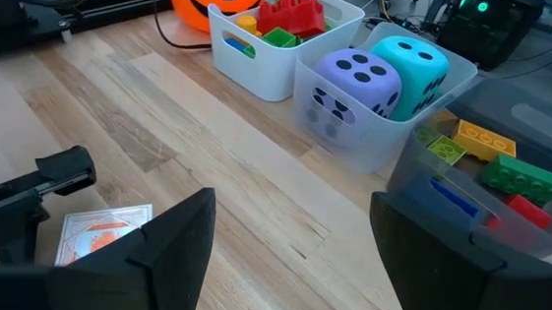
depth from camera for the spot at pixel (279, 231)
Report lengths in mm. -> About 287 mm.
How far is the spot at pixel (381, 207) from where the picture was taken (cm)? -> Roughly 9.9 cm.
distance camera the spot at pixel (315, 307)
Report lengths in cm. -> Around 24.7 cm.
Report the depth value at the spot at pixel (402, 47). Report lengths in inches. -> I'd estimate 15.1 in.
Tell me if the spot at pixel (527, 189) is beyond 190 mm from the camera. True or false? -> true
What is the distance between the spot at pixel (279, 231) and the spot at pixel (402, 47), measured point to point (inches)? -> My estimate is 10.4 in.
